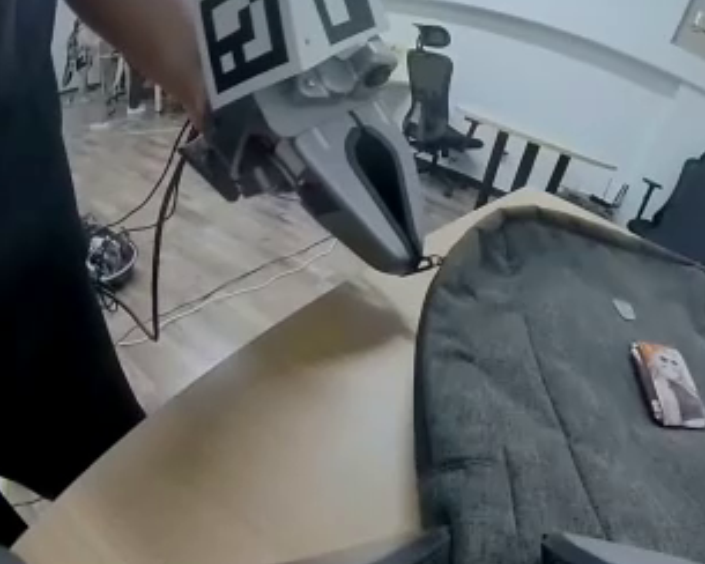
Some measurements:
Q: Quick one: the spot at pixel (650, 102) or the spot at pixel (303, 156), which is farther out from the camera?
A: The spot at pixel (650, 102).
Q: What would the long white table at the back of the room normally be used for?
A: Working at, as a desk
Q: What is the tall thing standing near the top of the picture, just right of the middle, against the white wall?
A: It is a dark office chair with a headrest.
Q: From the camera's point of view, which is nearer: the spot at pixel (484, 241) or the backpack seen at (636, 410)?
A: The backpack seen at (636, 410).
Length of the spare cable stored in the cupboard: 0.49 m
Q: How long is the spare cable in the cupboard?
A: 0.49 m
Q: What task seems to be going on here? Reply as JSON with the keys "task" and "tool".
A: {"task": "pulling a zipper on a grey fabric bag", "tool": "hand-held gripper"}
